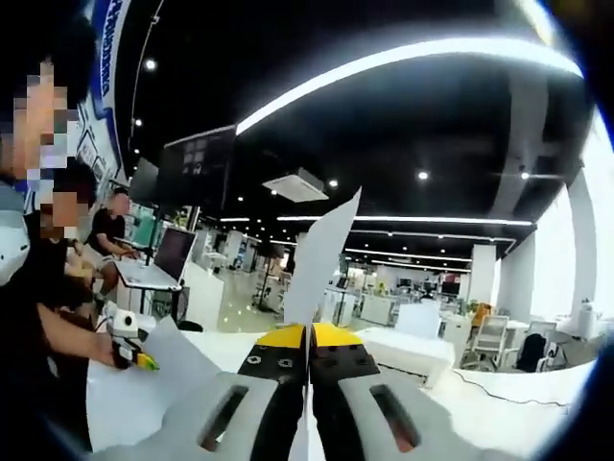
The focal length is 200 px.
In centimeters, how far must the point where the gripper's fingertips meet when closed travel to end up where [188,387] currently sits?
32.8

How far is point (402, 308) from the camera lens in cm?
90.2

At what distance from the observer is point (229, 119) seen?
250.5 cm

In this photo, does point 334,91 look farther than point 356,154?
No

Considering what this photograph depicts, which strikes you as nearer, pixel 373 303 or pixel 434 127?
pixel 434 127

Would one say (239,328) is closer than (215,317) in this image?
No

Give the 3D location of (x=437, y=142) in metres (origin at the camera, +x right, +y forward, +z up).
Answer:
(1.744, 2.092, 1.220)

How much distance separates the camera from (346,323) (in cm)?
428.8

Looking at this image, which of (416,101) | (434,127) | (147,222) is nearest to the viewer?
(147,222)

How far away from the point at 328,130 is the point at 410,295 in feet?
15.937

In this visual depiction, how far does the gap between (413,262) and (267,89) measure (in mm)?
5625

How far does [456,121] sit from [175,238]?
2903 mm

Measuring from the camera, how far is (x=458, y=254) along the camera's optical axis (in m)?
5.019

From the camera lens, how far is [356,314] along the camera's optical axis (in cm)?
545.2

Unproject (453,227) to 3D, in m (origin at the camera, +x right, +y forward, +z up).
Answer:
(3.702, 4.171, 0.170)

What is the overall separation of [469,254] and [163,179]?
22.979 ft

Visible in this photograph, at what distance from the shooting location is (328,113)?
2.209 m

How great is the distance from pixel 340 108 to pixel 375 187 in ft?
6.101

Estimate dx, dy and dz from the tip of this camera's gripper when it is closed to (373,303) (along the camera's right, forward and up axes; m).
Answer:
(1.872, 5.180, -1.942)

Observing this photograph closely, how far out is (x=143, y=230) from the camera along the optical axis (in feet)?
4.086

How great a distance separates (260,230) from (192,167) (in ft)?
15.287

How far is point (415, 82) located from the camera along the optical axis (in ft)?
4.617

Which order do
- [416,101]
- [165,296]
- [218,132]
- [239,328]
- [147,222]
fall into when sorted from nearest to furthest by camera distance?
[218,132], [147,222], [416,101], [165,296], [239,328]

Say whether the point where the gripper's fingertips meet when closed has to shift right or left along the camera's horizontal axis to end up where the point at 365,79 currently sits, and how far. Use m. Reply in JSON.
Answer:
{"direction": "right", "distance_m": 0.590}

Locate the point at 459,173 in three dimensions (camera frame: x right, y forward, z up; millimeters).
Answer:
(2416, 2453, 964)

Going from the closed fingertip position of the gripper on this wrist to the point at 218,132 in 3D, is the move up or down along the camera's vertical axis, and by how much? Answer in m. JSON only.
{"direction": "up", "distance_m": 0.497}

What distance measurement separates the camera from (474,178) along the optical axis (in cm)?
238.4
